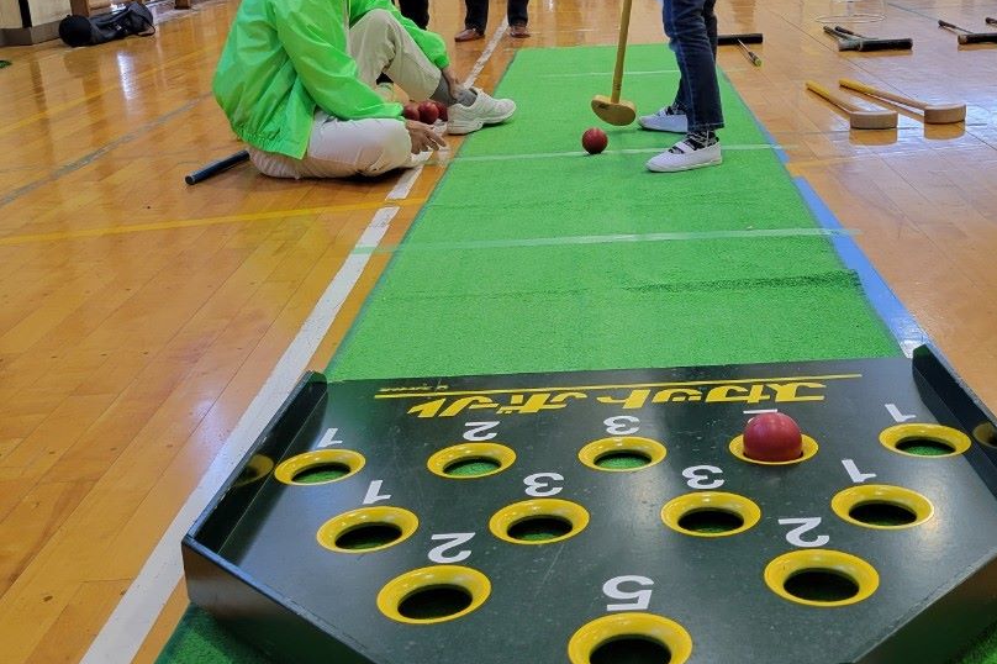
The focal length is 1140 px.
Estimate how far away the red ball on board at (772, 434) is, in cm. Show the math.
Endpoints: (742, 439), (803, 439)
Physical size ≈ 9.0 cm
Size in the image = 803 - 742 = 61 px
Depth = focal length · physical size / size in the image = 1140 · 9.0 / 61 = 168.2 cm
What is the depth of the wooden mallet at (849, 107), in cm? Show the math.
Endpoints: (806, 89), (898, 123)
Physical size ≈ 36.4 cm
Size in the image = √((898 - 806)² + (123 - 89)²) = 98 px
Depth = focal length · physical size / size in the image = 1140 · 36.4 / 98 = 423.4 cm
